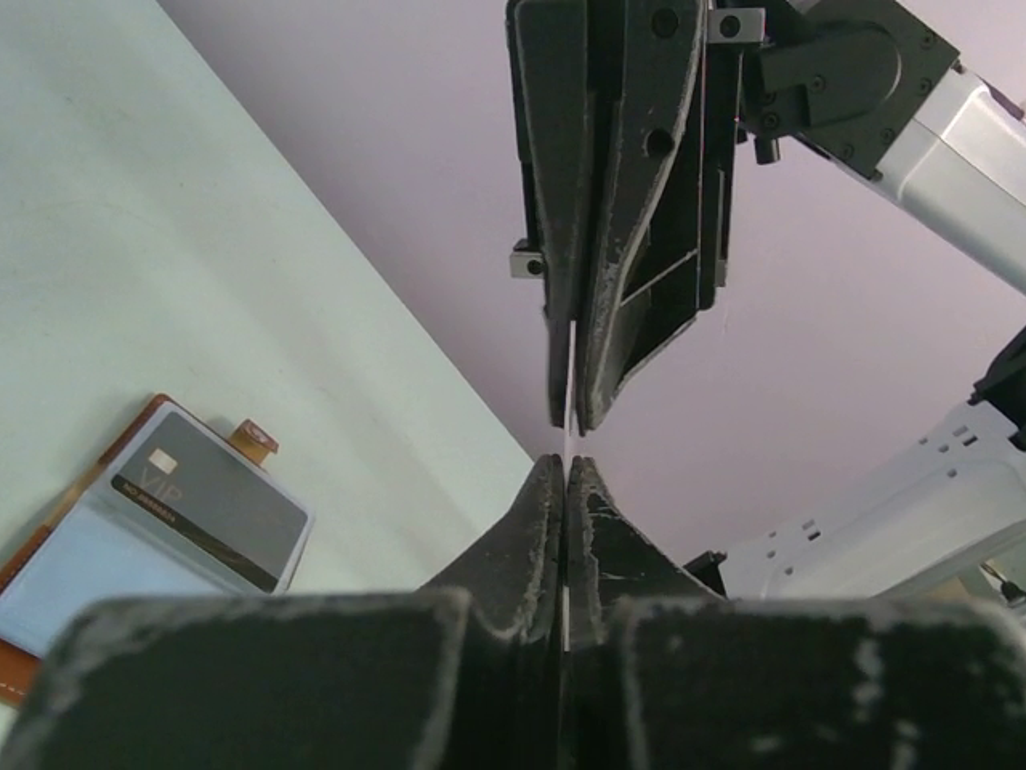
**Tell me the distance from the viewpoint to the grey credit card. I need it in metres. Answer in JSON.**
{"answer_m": 0.313}

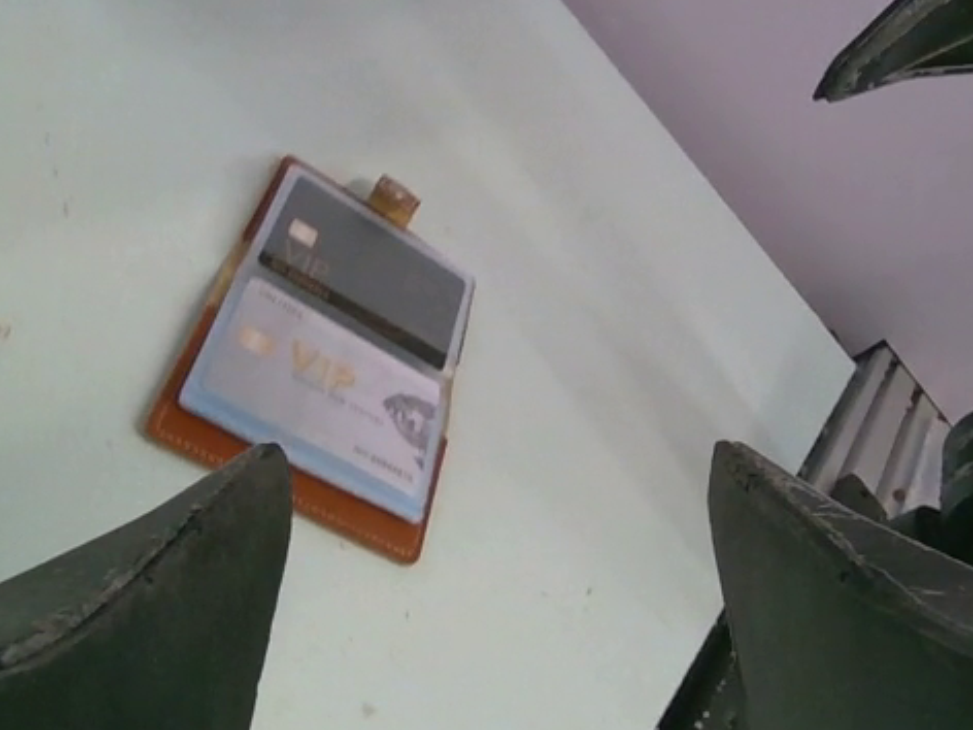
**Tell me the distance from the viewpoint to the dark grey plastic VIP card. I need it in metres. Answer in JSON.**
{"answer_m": 0.357}

